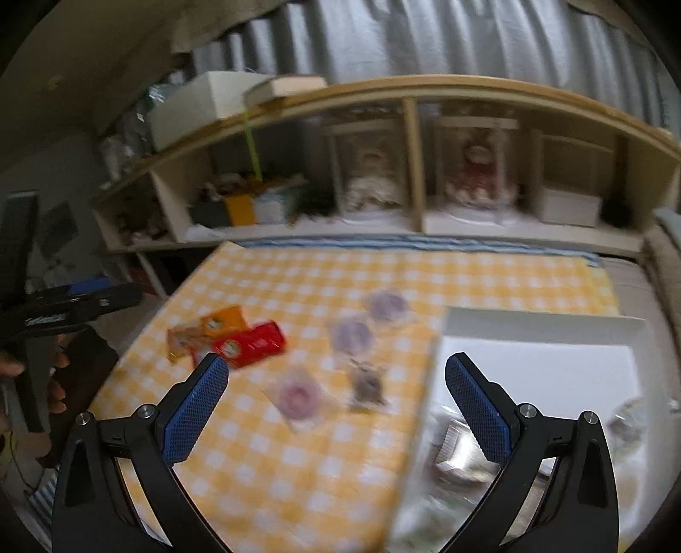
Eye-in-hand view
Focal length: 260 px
closer to viewer the white tray at <541, 340> vs the spot at pixel <227, 309>: the white tray at <541, 340>
camera depth of the spot at pixel <539, 183>: 0.383 metres
estimated depth of the spot at pixel <485, 142>: 0.378 metres
Distance (the white tray at <541, 340>, the spot at pixel <539, 183>): 0.355 metres
deeper of the spot at pixel <502, 104> and the spot at pixel <439, 134>: the spot at pixel <439, 134>
estimated 3D distance, the spot at pixel <439, 134> to the spot at pixel <502, 104>: 0.148 metres
